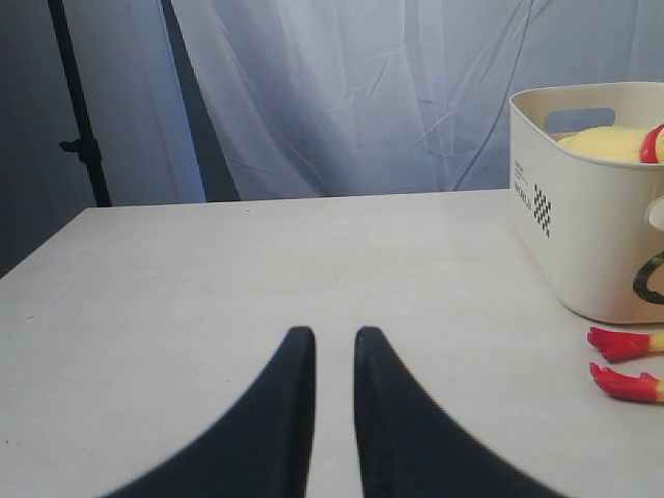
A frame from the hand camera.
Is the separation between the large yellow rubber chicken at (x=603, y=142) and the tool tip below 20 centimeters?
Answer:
No.
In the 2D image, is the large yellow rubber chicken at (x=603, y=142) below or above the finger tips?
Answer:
Above.
